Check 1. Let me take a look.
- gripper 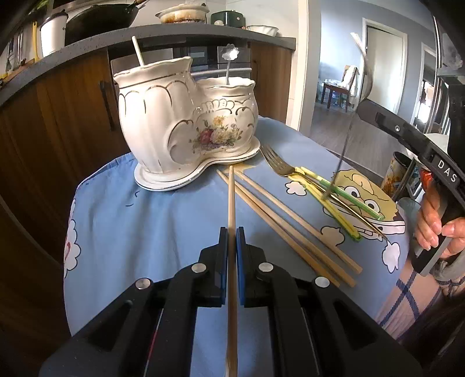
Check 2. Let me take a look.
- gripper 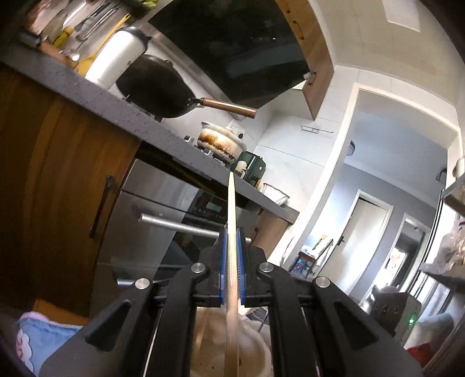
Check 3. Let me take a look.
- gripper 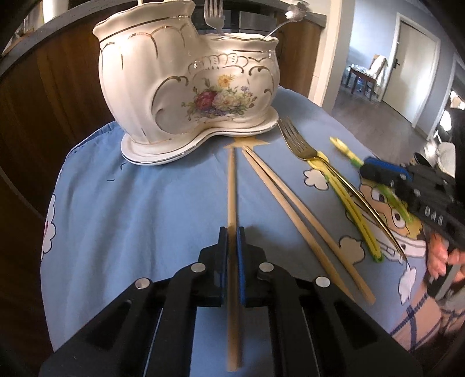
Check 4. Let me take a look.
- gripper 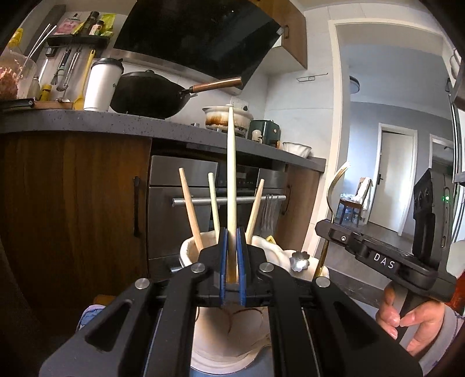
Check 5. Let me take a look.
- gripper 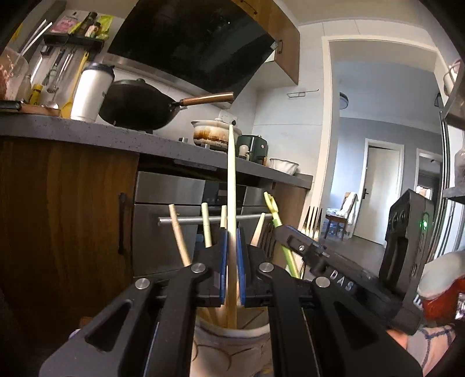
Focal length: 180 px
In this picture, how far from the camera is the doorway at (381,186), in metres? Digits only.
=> 2.753
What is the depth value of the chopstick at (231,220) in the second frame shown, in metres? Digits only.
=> 0.131
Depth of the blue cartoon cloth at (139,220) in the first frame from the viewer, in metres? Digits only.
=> 0.178
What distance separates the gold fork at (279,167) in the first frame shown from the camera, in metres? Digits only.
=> 0.249
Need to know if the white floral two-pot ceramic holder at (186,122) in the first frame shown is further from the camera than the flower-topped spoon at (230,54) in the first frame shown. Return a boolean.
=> false
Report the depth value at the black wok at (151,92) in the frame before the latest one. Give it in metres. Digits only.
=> 0.494
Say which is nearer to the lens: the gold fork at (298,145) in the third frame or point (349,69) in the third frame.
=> gold fork at (298,145) in the third frame
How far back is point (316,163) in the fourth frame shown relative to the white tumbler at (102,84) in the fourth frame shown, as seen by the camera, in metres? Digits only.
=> 0.697
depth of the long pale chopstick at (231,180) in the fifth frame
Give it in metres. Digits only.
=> 0.159
